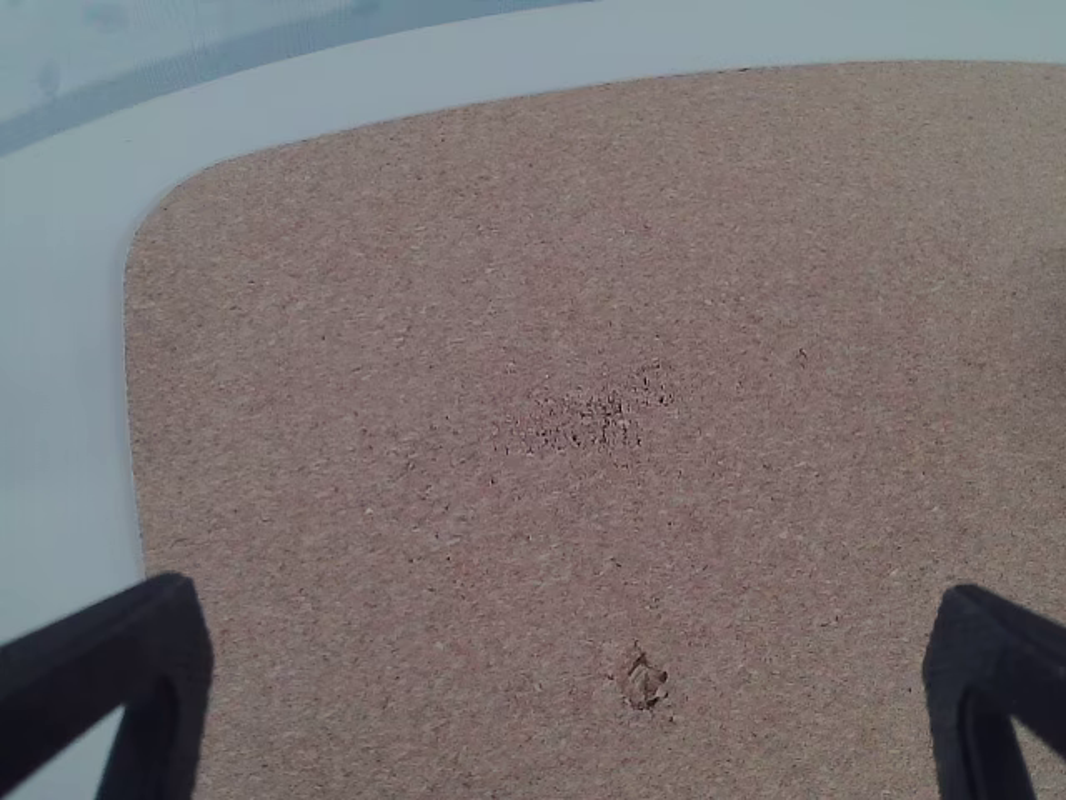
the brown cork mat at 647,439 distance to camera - 24.1 cm
